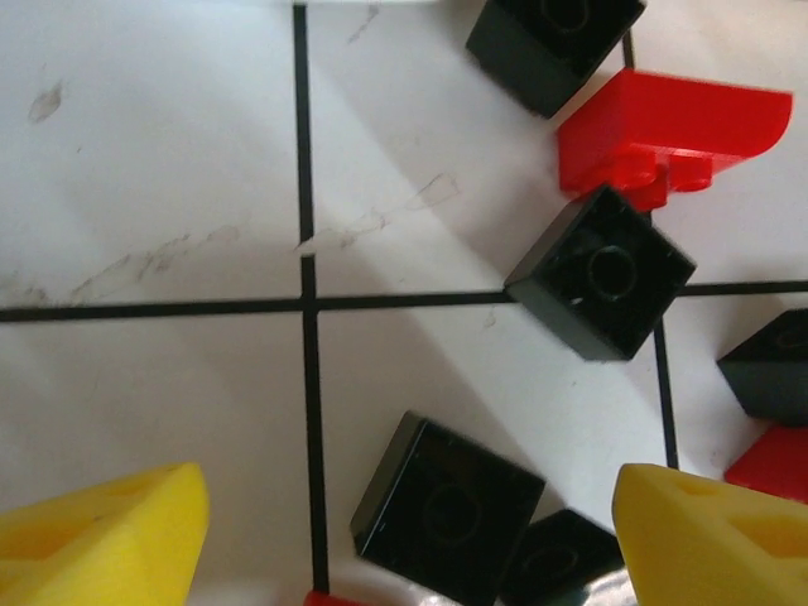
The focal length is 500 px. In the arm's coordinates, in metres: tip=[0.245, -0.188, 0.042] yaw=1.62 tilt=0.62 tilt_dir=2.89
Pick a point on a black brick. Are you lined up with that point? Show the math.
Black brick: pixel (445, 499)
Where the gripper would land if lowered vertically: (397, 475)
Error right in the picture: about 0.011 m
Error up in the picture: about -0.006 m
Picture right, in the arm's axes = (cos(yaw), sin(yaw)) = (cos(1.62), sin(1.62)) = (-0.049, 0.999)
Picture up, in the arm's axes = (-sin(yaw), cos(yaw)) = (-0.999, -0.049)
Move = error right * picture right + error up * picture up = 0.011 * (-0.049, 0.999) + (-0.006) * (-0.999, -0.049) = (0.005, 0.011) m
Goal = tip + move = (0.245, -0.188) + (0.005, 0.011) = (0.250, -0.177) m
Distance to move = sqrt(0.005^2 + 0.011^2) = 0.012 m
Lined up (within 0.02 m)? 0.012 < 0.02, so yes
